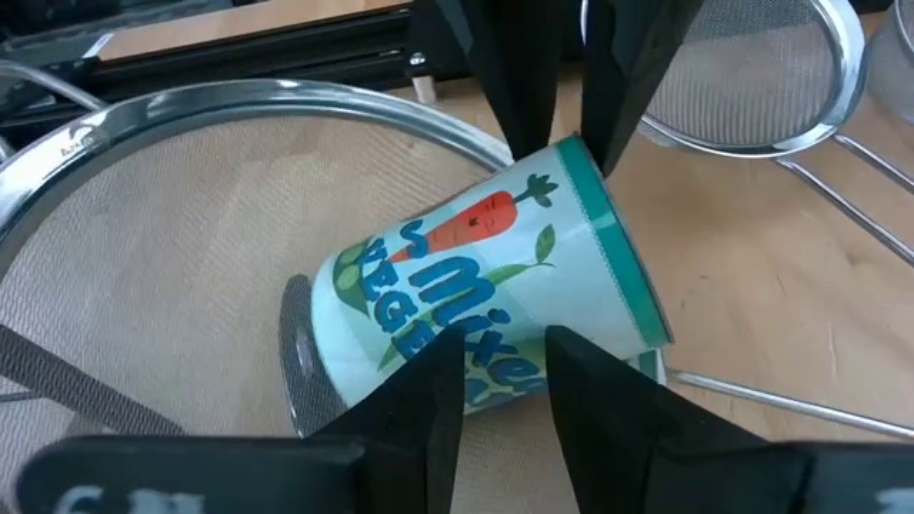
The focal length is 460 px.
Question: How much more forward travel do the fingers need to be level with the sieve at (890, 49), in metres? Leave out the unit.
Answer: 0.111

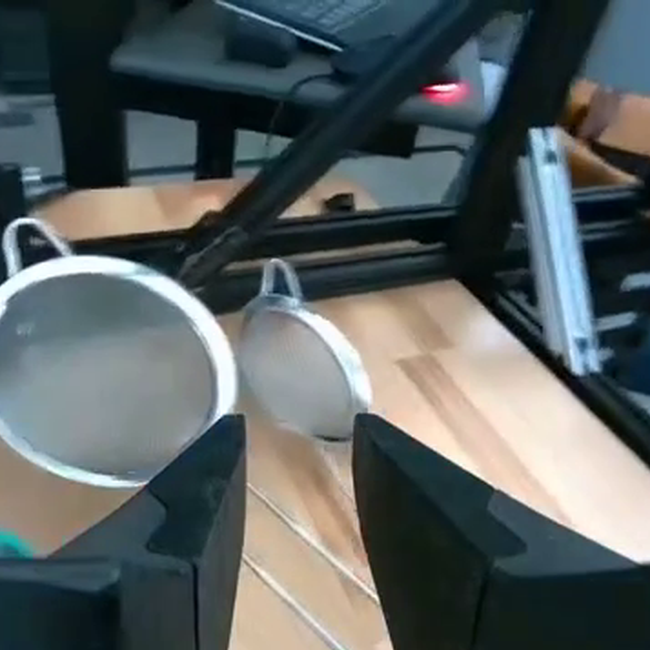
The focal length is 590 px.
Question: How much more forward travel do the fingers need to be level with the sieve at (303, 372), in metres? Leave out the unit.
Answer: 0.174

